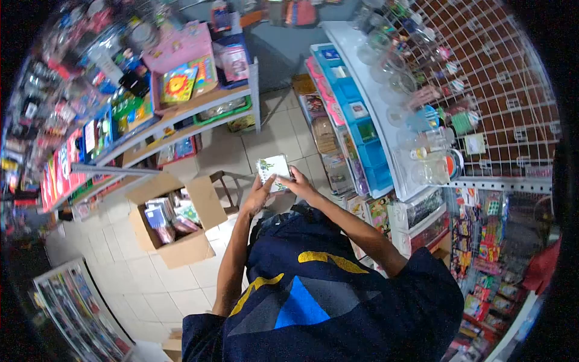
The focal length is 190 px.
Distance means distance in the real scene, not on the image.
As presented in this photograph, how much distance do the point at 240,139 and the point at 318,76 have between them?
71.2cm

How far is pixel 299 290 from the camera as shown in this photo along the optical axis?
0.857 ft

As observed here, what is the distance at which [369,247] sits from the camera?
390 millimetres

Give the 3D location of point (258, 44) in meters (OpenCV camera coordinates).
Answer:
(-0.217, -1.201, 1.253)

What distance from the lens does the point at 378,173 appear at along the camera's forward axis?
834 millimetres

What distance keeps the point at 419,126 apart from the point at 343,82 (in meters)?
0.420

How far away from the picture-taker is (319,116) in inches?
49.44

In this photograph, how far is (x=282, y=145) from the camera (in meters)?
1.356

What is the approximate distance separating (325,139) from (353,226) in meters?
0.950

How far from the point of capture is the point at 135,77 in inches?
19.59

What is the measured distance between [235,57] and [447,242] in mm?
1391

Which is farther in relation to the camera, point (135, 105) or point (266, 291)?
point (135, 105)

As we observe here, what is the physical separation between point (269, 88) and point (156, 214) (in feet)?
3.918

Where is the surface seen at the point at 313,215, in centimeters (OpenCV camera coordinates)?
(8.2, 8.4, 49.6)

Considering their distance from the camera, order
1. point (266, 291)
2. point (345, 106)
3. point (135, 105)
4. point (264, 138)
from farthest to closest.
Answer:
1. point (264, 138)
2. point (345, 106)
3. point (135, 105)
4. point (266, 291)

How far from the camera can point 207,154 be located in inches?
51.37

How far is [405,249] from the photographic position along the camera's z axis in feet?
2.194

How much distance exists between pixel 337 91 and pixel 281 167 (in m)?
0.518

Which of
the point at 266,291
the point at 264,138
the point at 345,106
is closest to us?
the point at 266,291

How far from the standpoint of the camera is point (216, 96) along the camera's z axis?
62.5 cm

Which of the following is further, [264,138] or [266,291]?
[264,138]

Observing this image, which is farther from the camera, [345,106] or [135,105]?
[345,106]

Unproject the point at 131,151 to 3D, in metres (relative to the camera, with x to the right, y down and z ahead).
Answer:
(-0.845, -0.184, 0.761)
